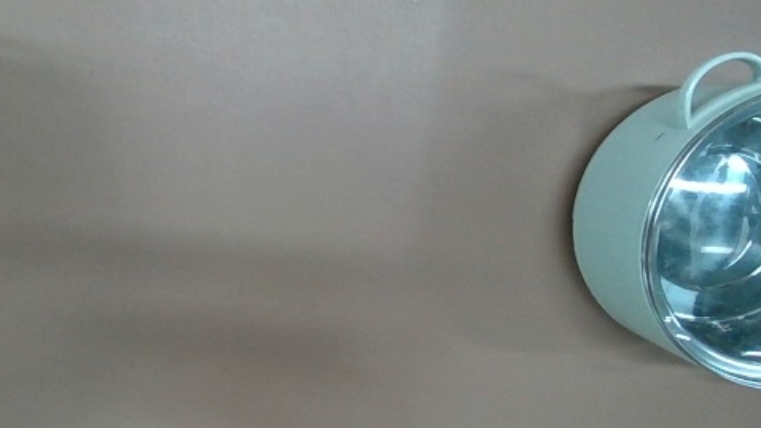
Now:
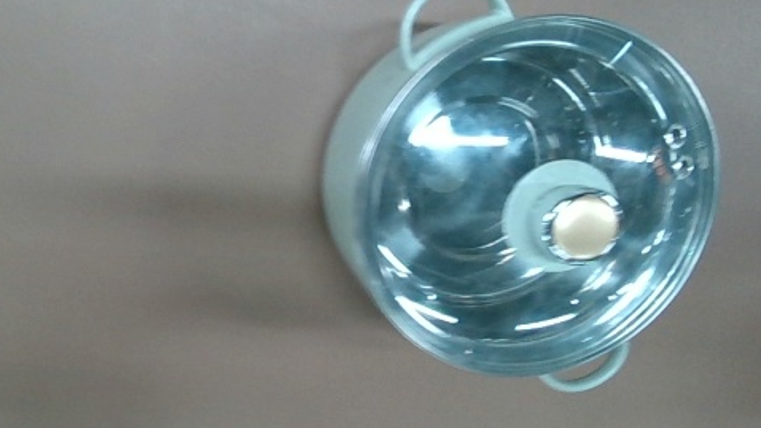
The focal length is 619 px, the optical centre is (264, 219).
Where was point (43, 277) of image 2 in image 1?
[320, 306]
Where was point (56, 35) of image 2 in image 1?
[346, 101]
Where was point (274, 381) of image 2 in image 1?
[514, 399]
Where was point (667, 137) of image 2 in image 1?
out of view
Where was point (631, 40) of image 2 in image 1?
out of view
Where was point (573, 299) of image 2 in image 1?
out of view
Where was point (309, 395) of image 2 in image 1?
[545, 412]
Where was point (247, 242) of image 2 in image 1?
[496, 275]
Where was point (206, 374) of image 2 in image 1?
[454, 393]
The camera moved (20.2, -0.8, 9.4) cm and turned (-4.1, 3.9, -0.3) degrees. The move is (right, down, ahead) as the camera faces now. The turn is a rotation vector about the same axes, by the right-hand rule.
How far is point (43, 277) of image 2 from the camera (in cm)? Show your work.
In image 1: (320, 306)
Lens distortion: small
With the camera's turn undone = (320, 306) rotated by (4.1, -3.9, 0.3) degrees = (277, 261)
Parallax in x = 277 - 43 = 234 px
Pixels from centre = 277 - 264 = 13 px
Depth = (focal length × move right - pixels from centre × move ahead) / parallax = (619 × 20.2 - 13 × 9.4) / 234 = (12503.8 - 122.2) / 234 = 12381.6 / 234 = 52.9 cm
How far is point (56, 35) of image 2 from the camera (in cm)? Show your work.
In image 1: (346, 101)
Lens distortion: small
With the camera's turn undone = (346, 101) rotated by (4.1, -3.9, 0.3) degrees = (305, 56)
Parallax in x = 305 - 56 = 249 px
Pixels from centre = 305 - 264 = 41 px
Depth = (focal length × move right - pixels from centre × move ahead) / parallax = (619 × 20.2 - 41 × 9.4) / 249 = (12503.8 - 385.4) / 249 = 12118.4 / 249 = 48.7 cm
